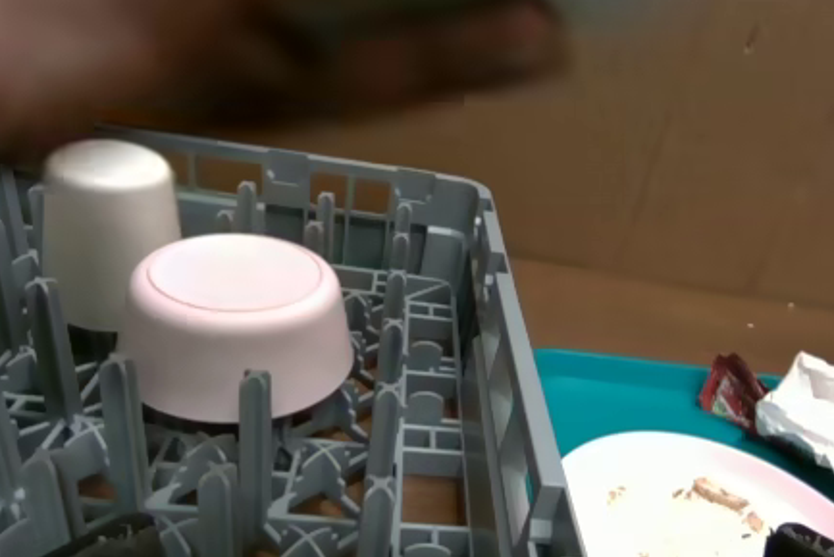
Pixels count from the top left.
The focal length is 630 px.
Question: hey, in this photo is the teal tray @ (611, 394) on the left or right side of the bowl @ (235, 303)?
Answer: right

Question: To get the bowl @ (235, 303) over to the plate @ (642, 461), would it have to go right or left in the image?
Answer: right

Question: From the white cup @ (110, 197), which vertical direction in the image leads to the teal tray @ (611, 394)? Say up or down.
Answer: down

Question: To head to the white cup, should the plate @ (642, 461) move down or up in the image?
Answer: up

